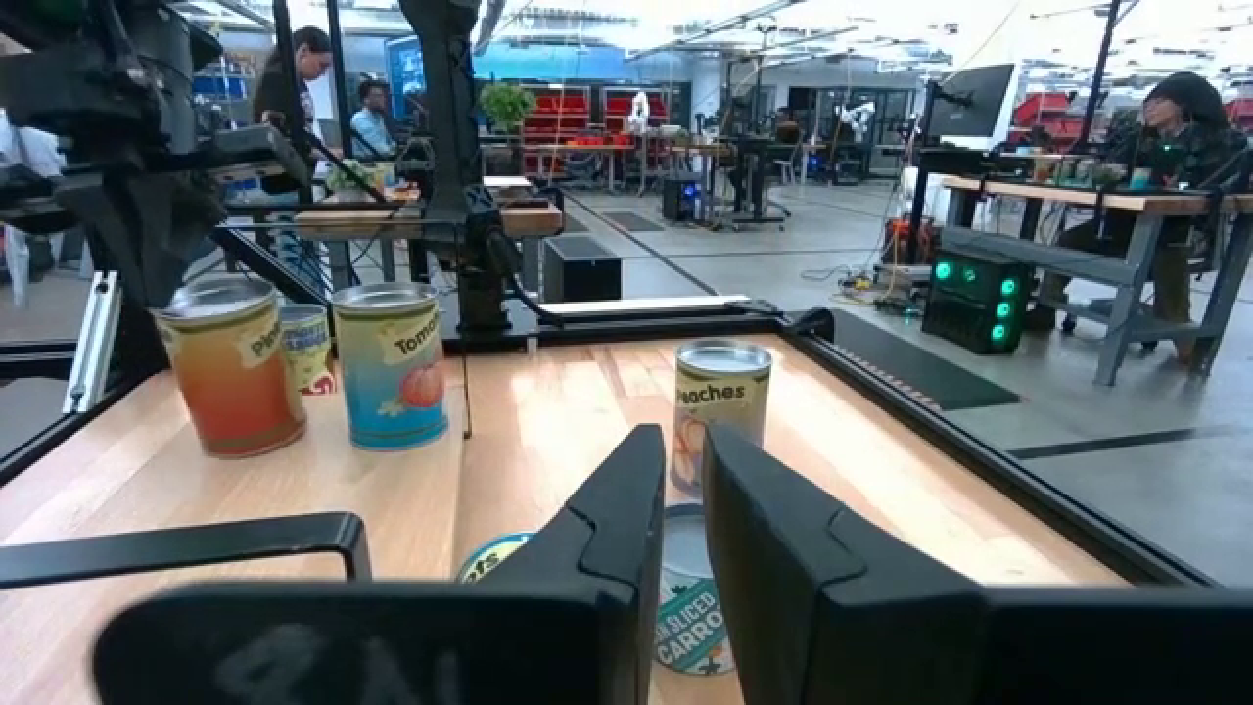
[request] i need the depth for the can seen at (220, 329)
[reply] 0.379 meters
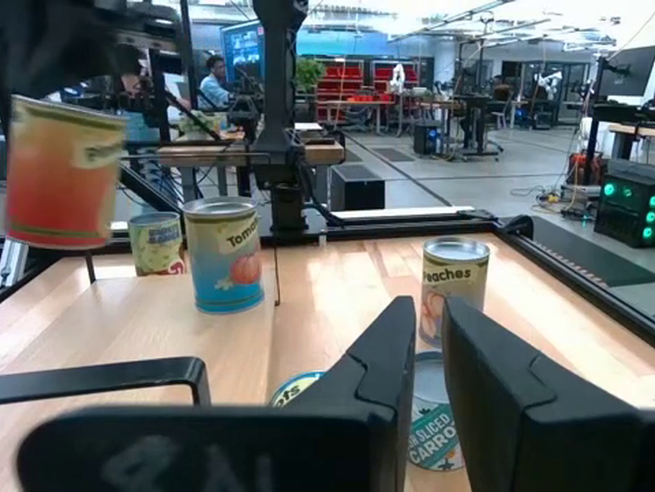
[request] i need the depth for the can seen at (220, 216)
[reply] 0.398 meters
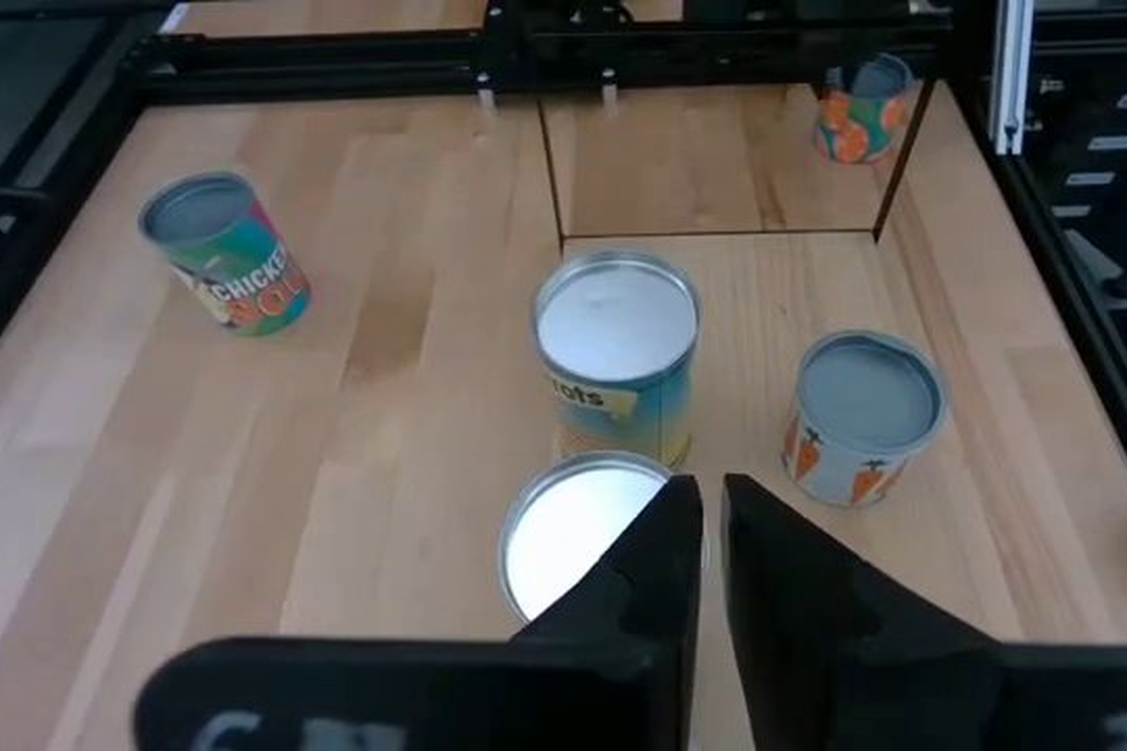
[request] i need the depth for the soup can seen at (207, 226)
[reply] 0.403 meters
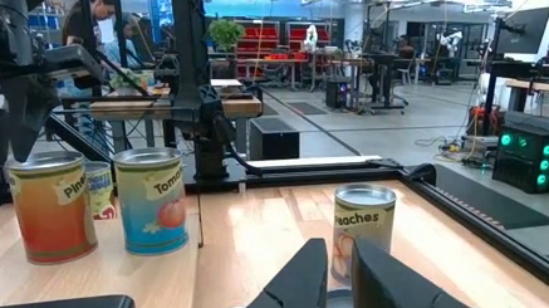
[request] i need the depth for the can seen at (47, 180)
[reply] 0.381 meters
